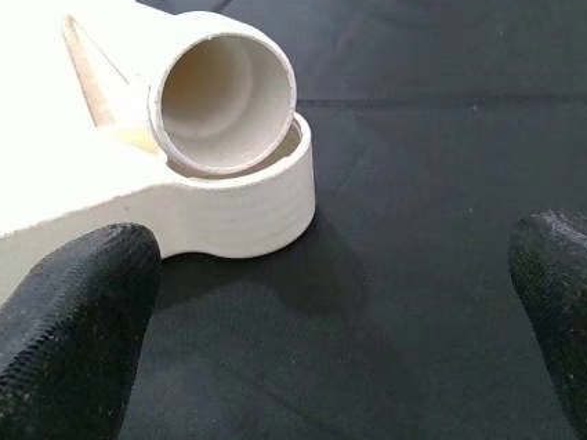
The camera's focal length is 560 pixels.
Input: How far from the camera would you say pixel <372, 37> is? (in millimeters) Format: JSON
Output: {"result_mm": 413}
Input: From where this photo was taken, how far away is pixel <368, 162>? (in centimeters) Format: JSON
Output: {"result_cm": 29.6}
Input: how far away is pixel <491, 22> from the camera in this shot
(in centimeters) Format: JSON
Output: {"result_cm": 39.9}
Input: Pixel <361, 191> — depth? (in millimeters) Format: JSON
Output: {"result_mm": 278}
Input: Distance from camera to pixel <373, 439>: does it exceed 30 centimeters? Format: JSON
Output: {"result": false}
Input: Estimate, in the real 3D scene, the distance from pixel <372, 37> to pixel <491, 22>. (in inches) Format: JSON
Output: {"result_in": 3.4}
